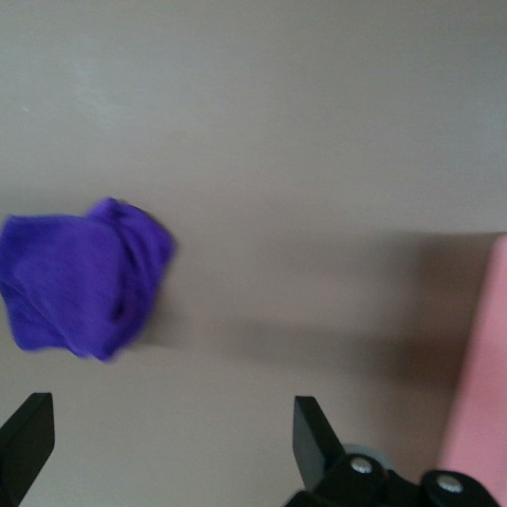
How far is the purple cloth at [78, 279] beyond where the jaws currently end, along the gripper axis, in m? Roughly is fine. approx. 0.16 m
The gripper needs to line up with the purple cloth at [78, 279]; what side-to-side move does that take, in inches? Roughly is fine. left: 3 in
